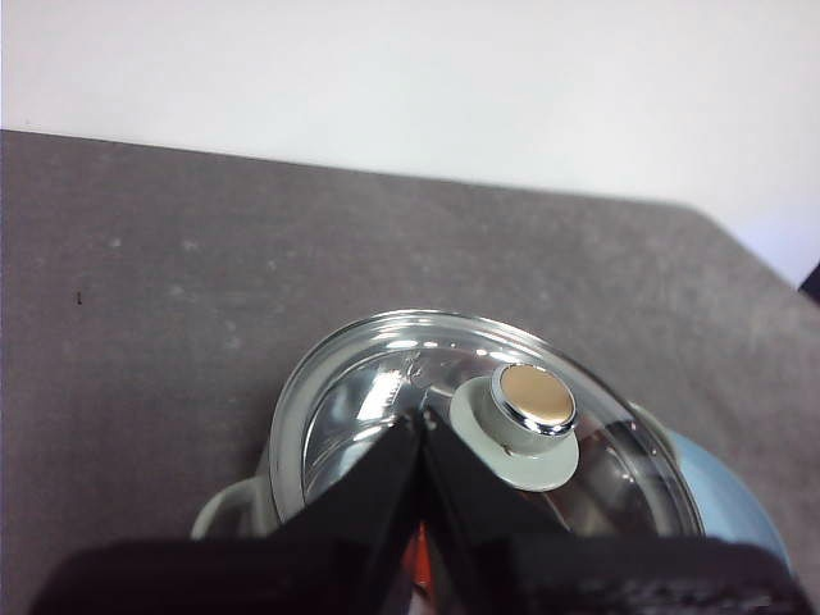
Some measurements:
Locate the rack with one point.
No rack visible
